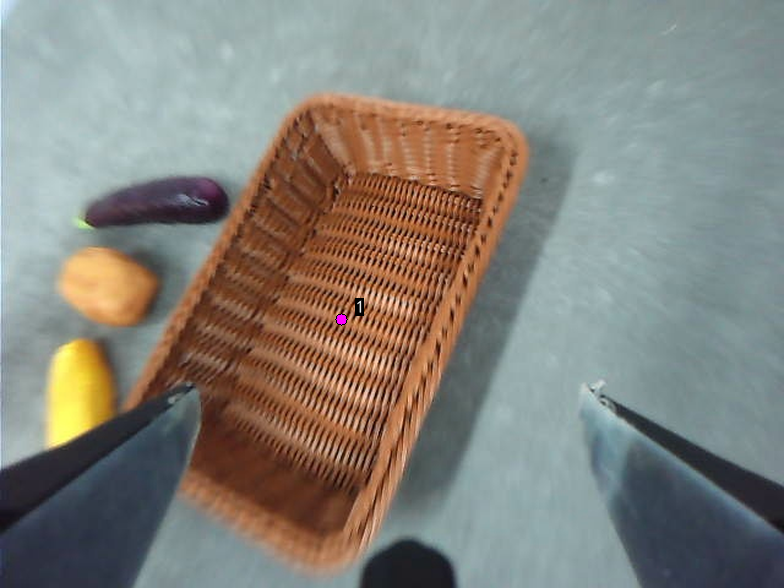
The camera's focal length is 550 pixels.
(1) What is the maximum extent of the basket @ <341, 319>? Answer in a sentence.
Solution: A ruler laid along the basket @ <341, 319> would read about 29 centimetres.
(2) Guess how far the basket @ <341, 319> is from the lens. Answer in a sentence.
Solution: The range from the camera to the basket @ <341, 319> is 40 centimetres.
